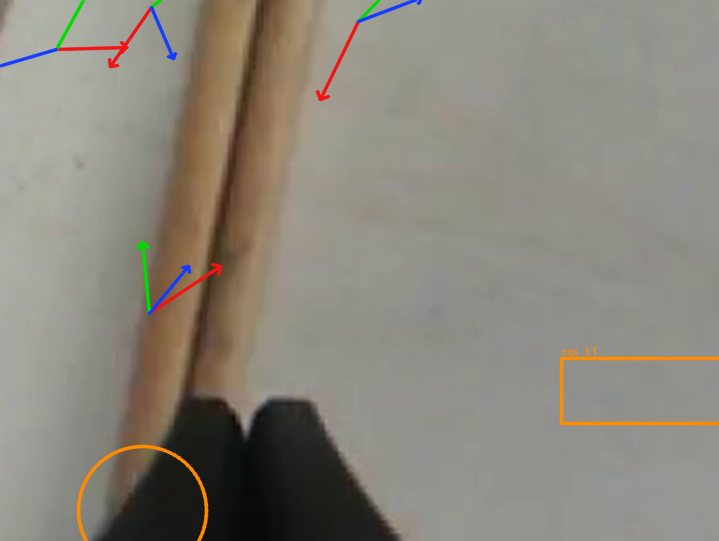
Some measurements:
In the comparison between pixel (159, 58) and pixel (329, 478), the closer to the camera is pixel (329, 478).
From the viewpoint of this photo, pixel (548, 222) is 15.8 centimetres away.
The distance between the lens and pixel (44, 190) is 15.1 centimetres.
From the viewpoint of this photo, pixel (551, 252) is 15.9 centimetres away.
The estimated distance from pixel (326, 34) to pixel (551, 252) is 3.8 centimetres.
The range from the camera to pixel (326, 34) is 15.1 centimetres.
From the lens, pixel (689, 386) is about 16.4 centimetres away.
